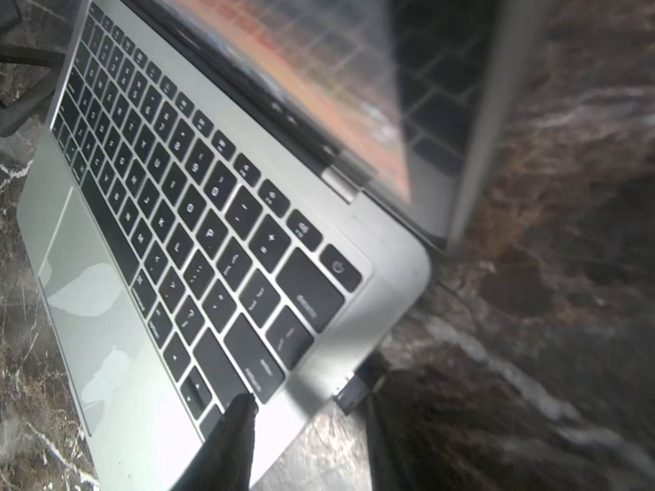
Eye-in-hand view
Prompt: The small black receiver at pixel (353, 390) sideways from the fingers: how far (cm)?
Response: right: 1.5

